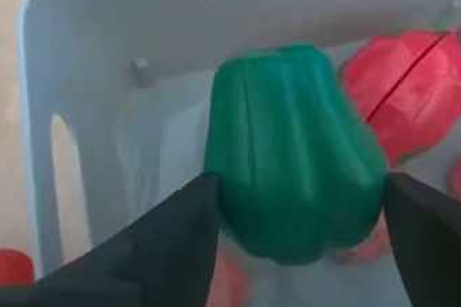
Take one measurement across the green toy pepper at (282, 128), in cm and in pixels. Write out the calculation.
Physical span ≈ 5.3 cm
Edge pixels: (255, 52), (326, 253)
Span in pixels = √((326 − 255)² + (253 − 52)²) = 213 px
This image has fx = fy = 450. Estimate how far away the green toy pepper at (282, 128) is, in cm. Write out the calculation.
Depth = focal length × physical span / span in pixels = 450 × 5.3 / 213 = 11.2 cm
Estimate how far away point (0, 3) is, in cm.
20.7
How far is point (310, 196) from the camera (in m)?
0.099
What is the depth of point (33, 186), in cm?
10.1
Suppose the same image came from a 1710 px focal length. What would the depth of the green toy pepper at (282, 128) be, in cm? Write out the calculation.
Depth = focal length × physical span / span in pixels = 1710 × 5.3 / 213 = 42.5 cm
